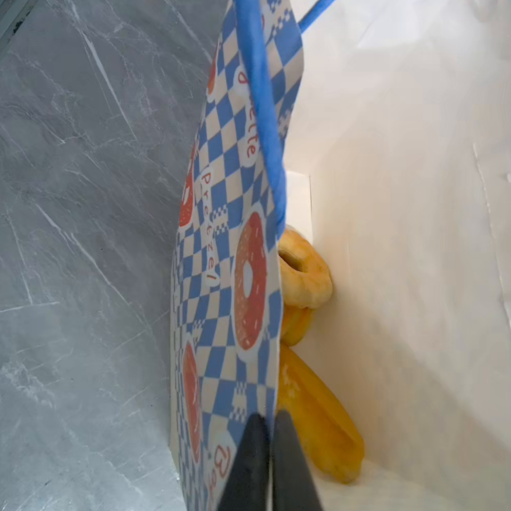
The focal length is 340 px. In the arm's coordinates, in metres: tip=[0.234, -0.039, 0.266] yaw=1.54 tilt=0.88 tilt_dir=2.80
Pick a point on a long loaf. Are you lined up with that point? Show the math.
Long loaf: at (319, 422)
Going straight down, the gripper lands at: (176, 391)
Error right in the picture ≈ 0.092 m
Error up in the picture ≈ -0.018 m
Picture right, in the arm's axes = (cos(yaw), sin(yaw)) = (cos(1.54), sin(1.54)) = (0.031, 1.000)
Picture up, in the arm's axes = (-sin(yaw), cos(yaw)) = (-1.000, 0.031)
Move = error right × picture right + error up × picture up = 0.092 × (0.031, 1.000) + (-0.018) × (-1.000, 0.031) = (0.021, 0.091) m
Target = tip + move = (0.234, -0.039) + (0.021, 0.091) = (0.255, 0.052) m
Distance to move = √(0.021² + 0.091²) = 0.093 m
Lined up (within 0.02 m)? 0.093 ≥ 0.02, so no
